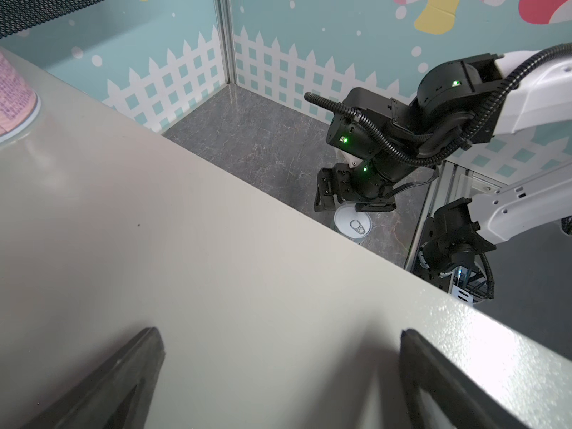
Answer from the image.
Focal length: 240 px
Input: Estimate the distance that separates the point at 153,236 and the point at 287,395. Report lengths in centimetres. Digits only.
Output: 9.4
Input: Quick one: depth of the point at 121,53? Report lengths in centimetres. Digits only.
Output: 53.1
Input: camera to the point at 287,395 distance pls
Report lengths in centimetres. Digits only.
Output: 9.4
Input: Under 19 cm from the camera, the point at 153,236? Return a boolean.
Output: True
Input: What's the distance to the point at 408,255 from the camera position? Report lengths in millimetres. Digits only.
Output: 523
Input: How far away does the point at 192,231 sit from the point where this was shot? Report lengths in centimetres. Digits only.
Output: 12.8
